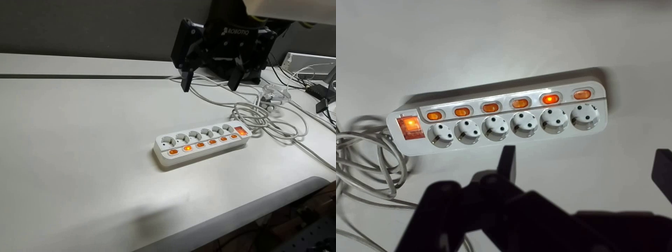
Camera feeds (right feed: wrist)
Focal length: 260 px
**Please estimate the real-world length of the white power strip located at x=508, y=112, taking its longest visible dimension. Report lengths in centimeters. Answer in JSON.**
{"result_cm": 31.0}

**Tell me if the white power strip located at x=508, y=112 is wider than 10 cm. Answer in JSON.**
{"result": false}

